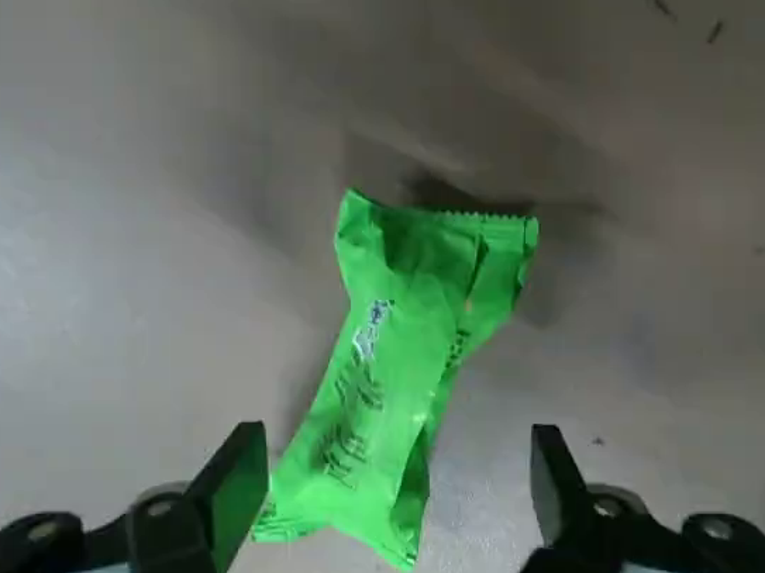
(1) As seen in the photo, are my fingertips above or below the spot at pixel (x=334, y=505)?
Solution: Above
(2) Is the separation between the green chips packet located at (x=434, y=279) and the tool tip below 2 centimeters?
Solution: No
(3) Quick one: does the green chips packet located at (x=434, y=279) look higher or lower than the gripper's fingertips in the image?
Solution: Higher
